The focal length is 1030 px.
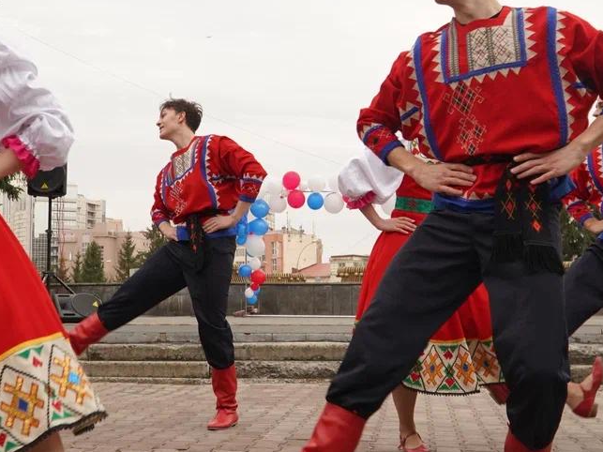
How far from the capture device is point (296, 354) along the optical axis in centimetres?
1028

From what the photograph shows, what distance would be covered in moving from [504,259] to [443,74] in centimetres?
73

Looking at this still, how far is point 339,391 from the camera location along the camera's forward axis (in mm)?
3677

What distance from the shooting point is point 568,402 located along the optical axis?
5596 mm

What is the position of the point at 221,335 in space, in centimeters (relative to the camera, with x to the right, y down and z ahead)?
(-53, 73, 690)

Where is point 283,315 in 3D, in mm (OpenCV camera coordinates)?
(-367, 1805, 20891)

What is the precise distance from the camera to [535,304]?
3579 mm

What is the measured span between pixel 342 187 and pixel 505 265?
8.29 feet

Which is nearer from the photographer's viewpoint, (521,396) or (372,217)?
(521,396)

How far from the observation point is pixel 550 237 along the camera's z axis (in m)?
3.67

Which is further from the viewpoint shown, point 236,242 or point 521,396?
point 236,242

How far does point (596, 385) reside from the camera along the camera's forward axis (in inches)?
229

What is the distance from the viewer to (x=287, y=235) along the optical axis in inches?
2253

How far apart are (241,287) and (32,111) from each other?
1802cm

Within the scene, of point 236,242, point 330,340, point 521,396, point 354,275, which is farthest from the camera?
point 354,275

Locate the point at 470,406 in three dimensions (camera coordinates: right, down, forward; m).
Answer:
(1.29, 1.39, 8.08)

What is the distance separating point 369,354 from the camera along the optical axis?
3.69 m

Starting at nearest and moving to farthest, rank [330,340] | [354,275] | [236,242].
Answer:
[236,242], [330,340], [354,275]

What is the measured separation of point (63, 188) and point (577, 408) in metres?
8.62

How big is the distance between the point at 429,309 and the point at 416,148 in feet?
6.27

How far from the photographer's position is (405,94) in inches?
158

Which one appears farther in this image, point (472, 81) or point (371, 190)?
point (371, 190)

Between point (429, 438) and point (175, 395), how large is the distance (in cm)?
309
